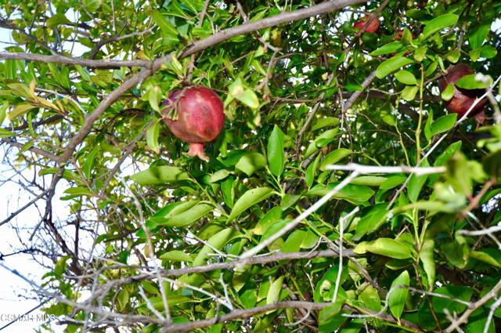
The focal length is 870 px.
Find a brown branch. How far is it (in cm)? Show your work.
Pixel: (256, 262)
Opposite edges: (162, 273), (351, 251)
Size in pixels = sqrt((351 - 162)^2 + (273 - 251)^2) = 190 px
Physical size ≈ 25.6 cm
Depth = focal length * physical size / size in pixels = 870 * 25.6 / 190 = 117.2 cm
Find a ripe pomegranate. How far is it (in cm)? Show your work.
Pixel: (195, 117)
Opposite edges: (186, 88), (207, 160)
Size in pixels = sqrt((207 - 186)^2 + (160 - 88)^2) = 75 px
Physical size ≈ 9.4 cm
Depth = focal length * physical size / size in pixels = 870 * 9.4 / 75 = 109.0 cm
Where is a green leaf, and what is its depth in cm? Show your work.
Pixel: (344, 192)
Opposite edges: (310, 190), (373, 194)
Size in pixels = sqrt((373 - 310)^2 + (194 - 190)^2) = 63 px
Physical size ≈ 8.4 cm
Depth = focal length * physical size / size in pixels = 870 * 8.4 / 63 = 116.0 cm
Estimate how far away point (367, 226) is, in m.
1.14
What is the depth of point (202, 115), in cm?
109.5
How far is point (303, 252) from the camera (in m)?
1.19
